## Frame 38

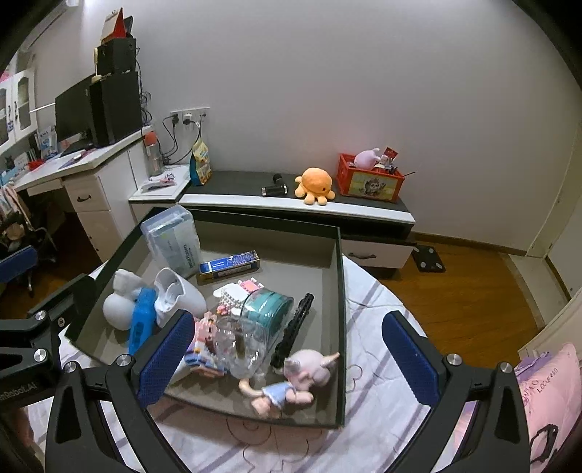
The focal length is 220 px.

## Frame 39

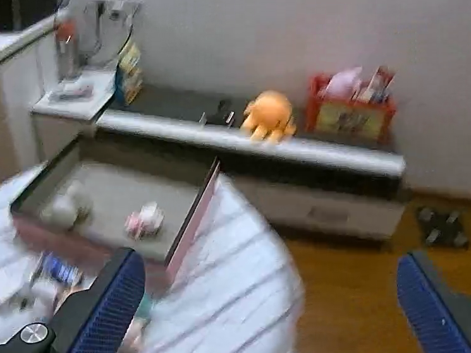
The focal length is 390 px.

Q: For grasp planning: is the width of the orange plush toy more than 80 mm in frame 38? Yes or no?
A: Yes
